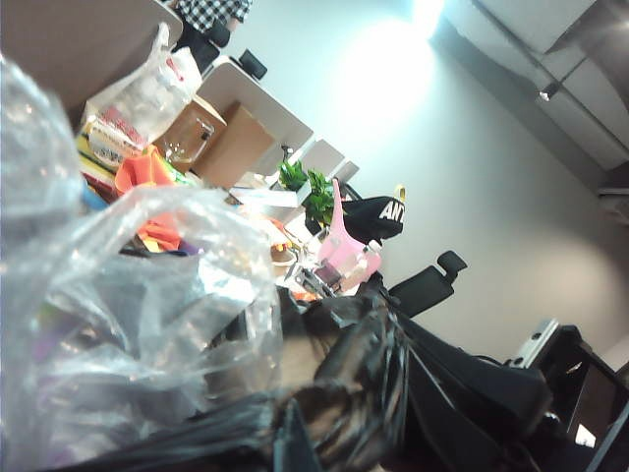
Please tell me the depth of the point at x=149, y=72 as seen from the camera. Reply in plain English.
Along the camera's viewing axis, the point at x=149, y=72 is 0.81 m out.
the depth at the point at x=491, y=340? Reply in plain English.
In camera coordinates, the point at x=491, y=340 has a depth of 4.40 m.
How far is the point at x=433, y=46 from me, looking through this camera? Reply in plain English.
The depth of the point at x=433, y=46 is 4.30 m.
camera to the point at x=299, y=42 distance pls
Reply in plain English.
The camera is separated from the point at x=299, y=42 by 4.42 m.
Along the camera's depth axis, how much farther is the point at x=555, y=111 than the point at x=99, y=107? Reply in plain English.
The depth of the point at x=555, y=111 exceeds that of the point at x=99, y=107 by 3.21 m.
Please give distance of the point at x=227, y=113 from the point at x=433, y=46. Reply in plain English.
From the point at x=227, y=113 to the point at x=433, y=46 it is 3.63 m.
